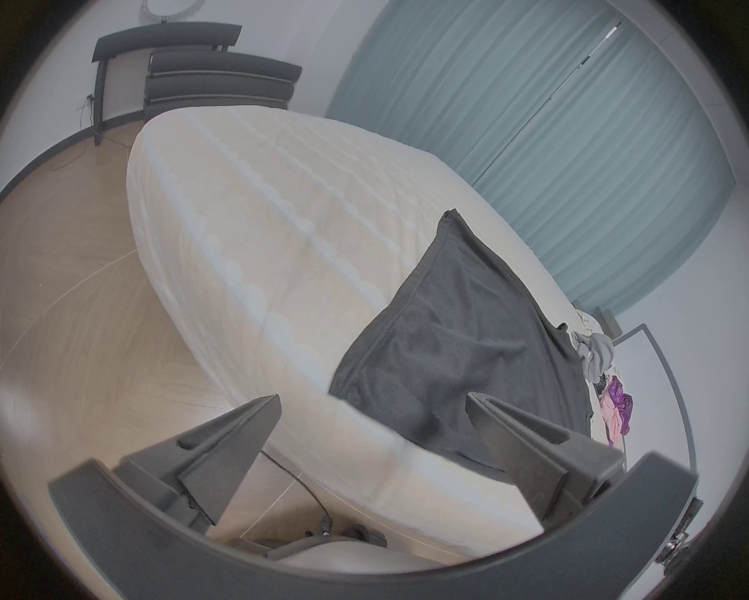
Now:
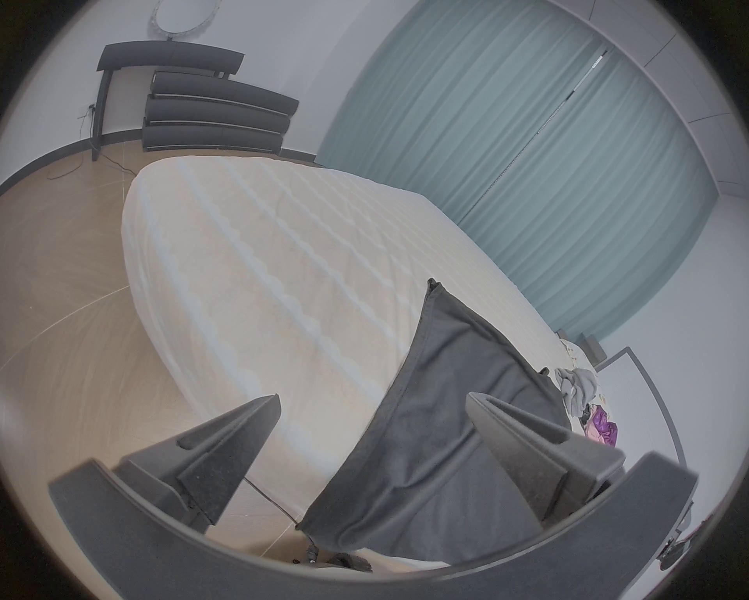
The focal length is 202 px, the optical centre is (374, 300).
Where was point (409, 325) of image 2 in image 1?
[416, 246]
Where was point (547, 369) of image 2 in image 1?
[565, 325]
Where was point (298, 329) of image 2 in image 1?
[290, 227]
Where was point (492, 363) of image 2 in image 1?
[507, 303]
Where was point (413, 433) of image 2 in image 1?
[418, 344]
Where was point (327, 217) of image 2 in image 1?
[329, 151]
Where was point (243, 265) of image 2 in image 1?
[238, 175]
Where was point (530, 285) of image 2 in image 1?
[546, 252]
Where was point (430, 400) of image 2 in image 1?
[438, 315]
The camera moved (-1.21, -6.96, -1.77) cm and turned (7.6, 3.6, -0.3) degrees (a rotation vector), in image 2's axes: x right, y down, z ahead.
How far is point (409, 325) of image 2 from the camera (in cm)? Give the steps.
In image 1: (416, 246)
Lens distortion: small
With the camera's turn undone = (416, 246) rotated by (-7.6, -3.6, 0.3) degrees = (402, 274)
Shift in y = 274 - 325 = -51 px
Pixels from centre = 274 - 300 = -26 px
Depth = (focal length × move down - pixels from centre × move ahead) / shift = (202 × (-6.96) - (-26) × (-1.77)) / (-51) = (-1405.92 - 46.02) / (-51) = -1451.94 / (-51) = 28.5 cm
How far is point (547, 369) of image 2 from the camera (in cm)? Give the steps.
In image 1: (565, 325)
Lens distortion: too large to triangulate
Depth ≈ 42.2 cm
